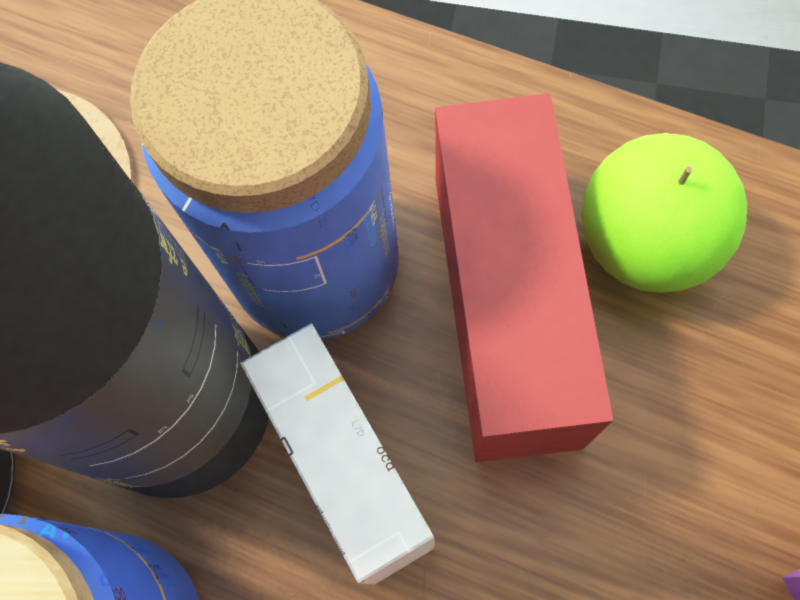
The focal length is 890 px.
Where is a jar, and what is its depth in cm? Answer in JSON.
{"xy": [273, 157], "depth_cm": 23.3}
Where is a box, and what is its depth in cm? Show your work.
Location: (338, 457)
Edges: (301, 477), (375, 435)
Size in the image = sqrt((375 - 301)^2 + (477 - 435)^2) = 85 px
Real size ≈ 2.6 cm
Distance from the camera = focal length * real size / size in the image = 890 * 2.6 / 85 = 27.2 cm
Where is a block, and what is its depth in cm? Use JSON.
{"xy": [517, 280], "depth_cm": 30.2}
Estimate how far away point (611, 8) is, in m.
1.33
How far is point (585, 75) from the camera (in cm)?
39.9
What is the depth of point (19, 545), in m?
0.23
